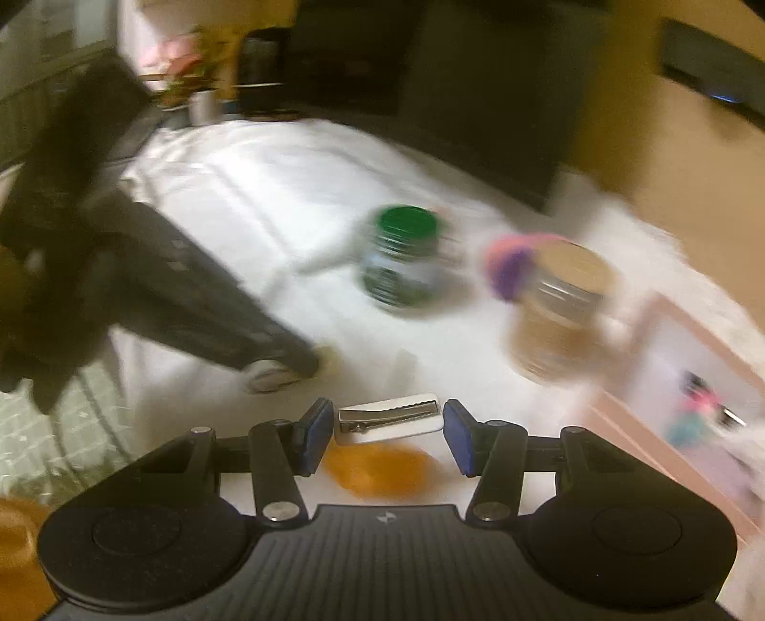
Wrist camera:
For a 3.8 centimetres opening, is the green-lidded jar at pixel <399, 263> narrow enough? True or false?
False.

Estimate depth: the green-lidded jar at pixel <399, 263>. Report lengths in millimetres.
295 millimetres.

